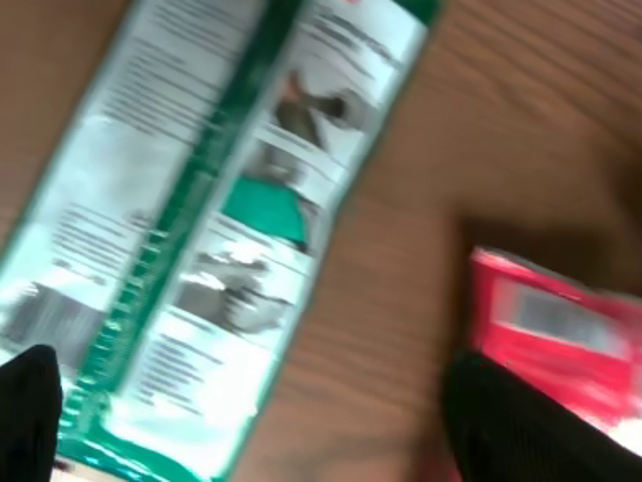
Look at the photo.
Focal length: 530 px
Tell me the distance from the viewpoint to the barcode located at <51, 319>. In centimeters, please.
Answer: about 23.0 centimeters
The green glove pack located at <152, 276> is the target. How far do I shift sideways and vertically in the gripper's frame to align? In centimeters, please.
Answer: left: 4.3 centimeters, down: 6.8 centimeters
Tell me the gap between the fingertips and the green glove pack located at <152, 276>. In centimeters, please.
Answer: about 14.9 centimeters
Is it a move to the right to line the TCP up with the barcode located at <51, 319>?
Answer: no
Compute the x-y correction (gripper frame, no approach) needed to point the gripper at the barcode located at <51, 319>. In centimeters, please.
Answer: left: 8.5 centimeters, down: 8.0 centimeters
